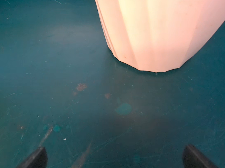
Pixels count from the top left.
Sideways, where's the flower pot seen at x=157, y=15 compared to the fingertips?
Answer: Right by 0.044m.
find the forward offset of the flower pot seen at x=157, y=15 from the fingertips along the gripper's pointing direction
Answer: 0.070m.
